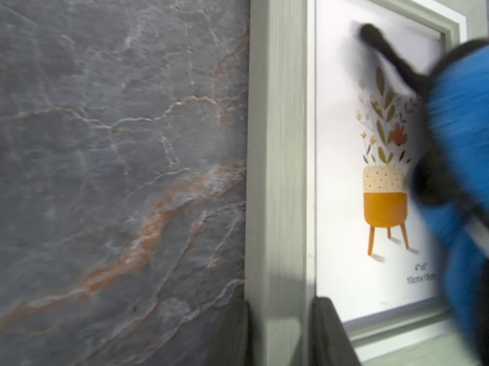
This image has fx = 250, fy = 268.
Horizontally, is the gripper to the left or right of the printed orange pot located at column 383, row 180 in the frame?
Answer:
left
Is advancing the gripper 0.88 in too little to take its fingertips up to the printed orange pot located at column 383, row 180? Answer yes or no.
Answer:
yes
